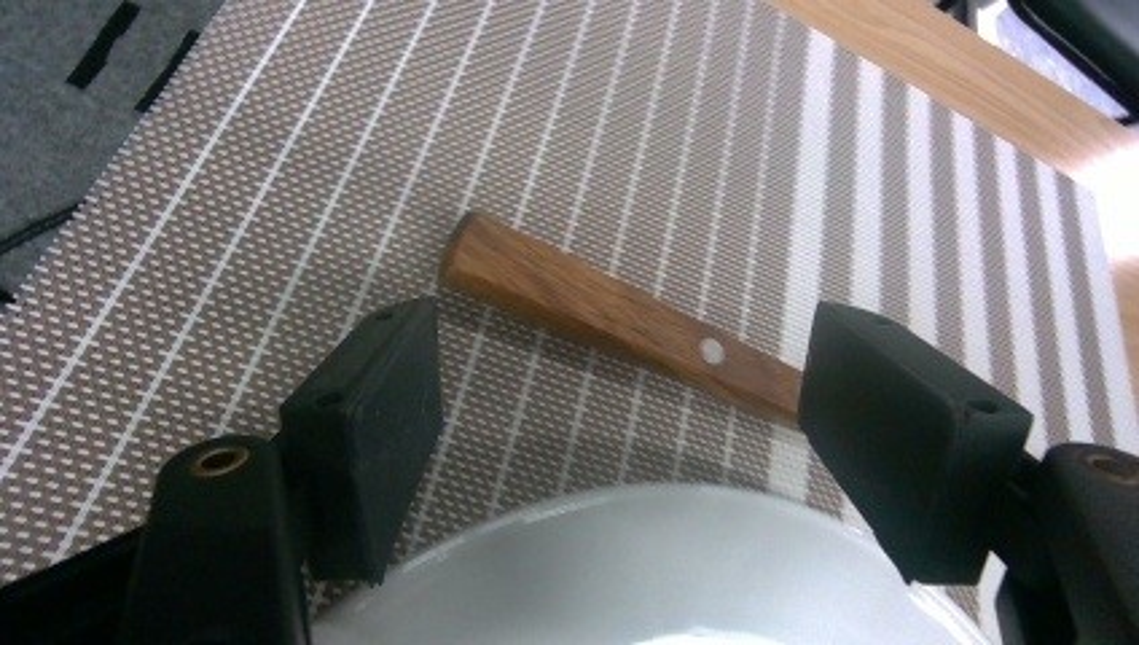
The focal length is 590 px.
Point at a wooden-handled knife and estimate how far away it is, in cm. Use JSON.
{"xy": [503, 267], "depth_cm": 11.8}
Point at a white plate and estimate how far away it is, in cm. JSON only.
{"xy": [662, 565], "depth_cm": 10.8}
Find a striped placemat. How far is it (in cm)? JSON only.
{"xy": [675, 133], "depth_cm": 16.6}
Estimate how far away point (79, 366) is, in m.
0.10
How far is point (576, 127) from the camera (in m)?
0.15
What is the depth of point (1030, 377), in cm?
18.7
